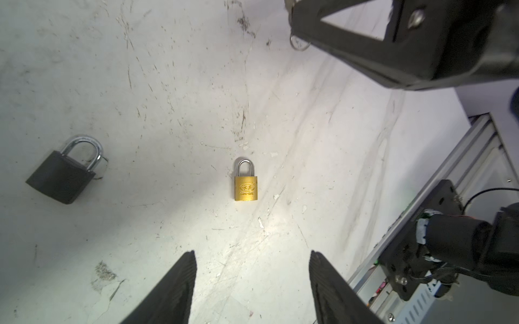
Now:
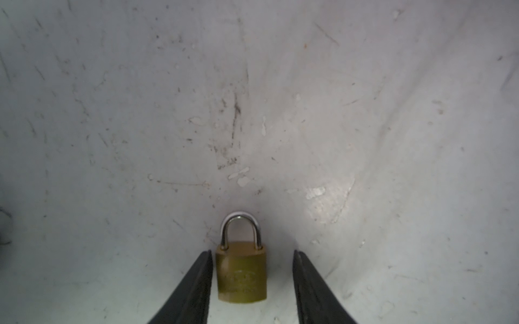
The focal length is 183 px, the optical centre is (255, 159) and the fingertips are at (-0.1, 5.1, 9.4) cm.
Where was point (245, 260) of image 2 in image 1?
[249, 179]
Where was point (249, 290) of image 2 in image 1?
[250, 193]
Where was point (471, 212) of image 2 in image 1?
[327, 164]
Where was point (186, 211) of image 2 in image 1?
[218, 161]
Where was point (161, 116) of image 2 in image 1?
[210, 115]
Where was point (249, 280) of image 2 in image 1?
[250, 188]
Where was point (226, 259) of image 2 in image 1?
[240, 179]
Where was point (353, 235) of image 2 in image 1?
[289, 173]
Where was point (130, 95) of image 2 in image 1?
[196, 104]
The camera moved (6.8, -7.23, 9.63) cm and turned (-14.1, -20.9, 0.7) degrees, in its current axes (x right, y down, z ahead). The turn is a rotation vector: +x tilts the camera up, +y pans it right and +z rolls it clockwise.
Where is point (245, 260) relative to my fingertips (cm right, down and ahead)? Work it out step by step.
Match in image 1: (249, 179)
Lens distortion: small
With the camera's turn undone = (249, 179) rotated by (14.1, 20.9, -0.7) degrees = (319, 133)
Shift in y = 133 − 260 = -127 px
Pixels from centre = 133 − 159 = -26 px
Depth = (focal length × move down − pixels from centre × move ahead) / shift = (183 × (-7.23) − (-26) × 9.63) / (-127) = (-1323.09 − (-250.38)) / (-127) = -1072.71 / (-127) = 8.4 cm
Right of the camera ≈ -0.4 cm
Down from the camera ≈ 4.4 cm
From the fingertips = (right, down, depth) − fingertips = (-0.4, 4.4, 8.4) − (-0.1, 5.1, 9.4) = (-0.3, -0.7, -1.0) cm
Would the fingertips close on that exact spot? maybe
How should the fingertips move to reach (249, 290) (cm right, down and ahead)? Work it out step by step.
Match in image 1: (250, 193)
Lens distortion: small
With the camera's turn undone = (250, 193) rotated by (14.1, 20.9, -0.7) degrees = (319, 147)
Shift in y = 147 − 290 = -143 px
Pixels from centre = 147 − 159 = -12 px
Depth = (focal length × move down − pixels from centre × move ahead) / shift = (183 × (-7.23) − (-12) × 9.63) / (-143) = (-1323.09 − (-115.56)) / (-143) = -1207.53 / (-143) = 8.4 cm
Right of the camera ≈ -0.3 cm
Down from the camera ≈ 5.6 cm
From the fingertips = (right, down, depth) − fingertips = (-0.3, 5.6, 8.4) − (-0.1, 5.1, 9.4) = (-0.2, 0.5, -1.0) cm
Would the fingertips close on that exact spot? yes
